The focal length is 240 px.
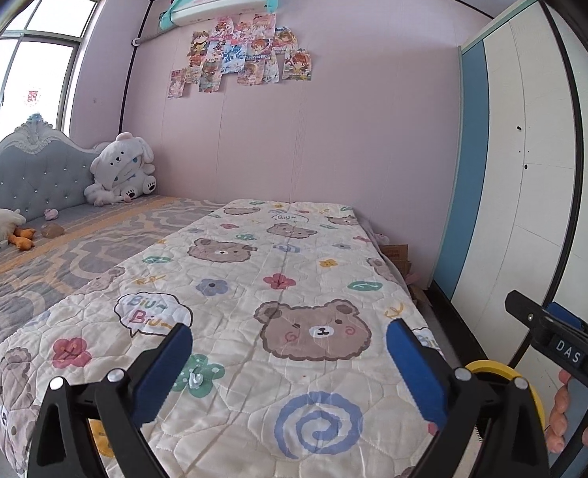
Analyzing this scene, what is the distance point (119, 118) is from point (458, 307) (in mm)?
3292

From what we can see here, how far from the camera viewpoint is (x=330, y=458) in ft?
0.61

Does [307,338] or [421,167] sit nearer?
[307,338]

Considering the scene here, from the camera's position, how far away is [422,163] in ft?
5.01

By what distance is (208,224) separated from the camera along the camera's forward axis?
3.646ft

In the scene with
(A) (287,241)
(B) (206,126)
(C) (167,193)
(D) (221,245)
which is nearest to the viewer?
(D) (221,245)

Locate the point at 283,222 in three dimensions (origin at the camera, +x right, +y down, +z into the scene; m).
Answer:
(-0.054, -0.087, 1.283)

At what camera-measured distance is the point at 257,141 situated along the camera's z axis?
5.560ft

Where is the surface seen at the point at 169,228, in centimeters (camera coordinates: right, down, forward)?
(-60.1, -5.7, 106.8)

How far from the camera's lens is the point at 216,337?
0.39m

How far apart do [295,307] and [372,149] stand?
1.43 m

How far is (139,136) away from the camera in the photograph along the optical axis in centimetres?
181.8

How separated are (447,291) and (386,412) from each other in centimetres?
153.4

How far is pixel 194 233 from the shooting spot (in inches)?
37.07

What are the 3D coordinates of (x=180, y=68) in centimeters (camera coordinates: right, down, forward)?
(-98.1, -153.2, 157.8)

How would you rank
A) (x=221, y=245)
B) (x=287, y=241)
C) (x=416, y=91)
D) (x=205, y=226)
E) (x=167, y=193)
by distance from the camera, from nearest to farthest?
1. (x=221, y=245)
2. (x=287, y=241)
3. (x=205, y=226)
4. (x=416, y=91)
5. (x=167, y=193)

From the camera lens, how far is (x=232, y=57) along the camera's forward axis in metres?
1.50

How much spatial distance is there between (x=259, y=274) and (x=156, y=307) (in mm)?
300

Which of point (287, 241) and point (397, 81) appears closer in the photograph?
point (287, 241)

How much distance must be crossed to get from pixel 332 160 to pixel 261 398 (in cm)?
160.8

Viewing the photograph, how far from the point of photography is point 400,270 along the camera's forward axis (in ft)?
5.01

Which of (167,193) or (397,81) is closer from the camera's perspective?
(397,81)

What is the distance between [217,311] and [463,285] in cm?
145.7
